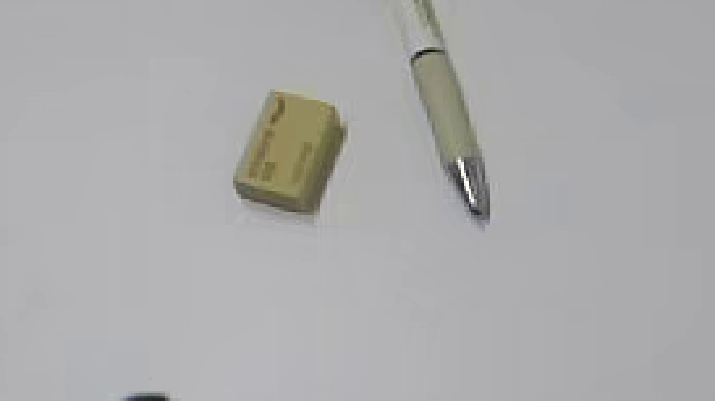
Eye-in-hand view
Along the camera's viewing axis, the eraser near (294, 142) is 0.37 metres out.
